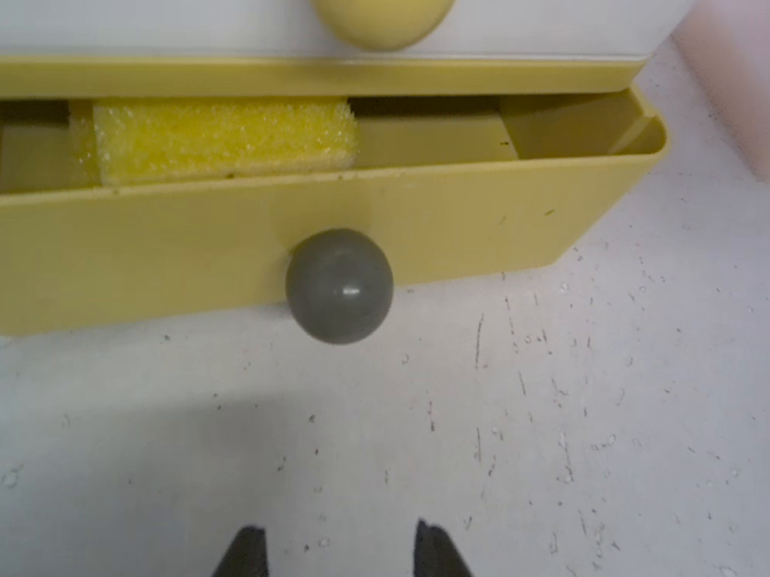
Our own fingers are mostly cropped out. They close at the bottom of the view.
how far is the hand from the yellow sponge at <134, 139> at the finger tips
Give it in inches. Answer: 4.0
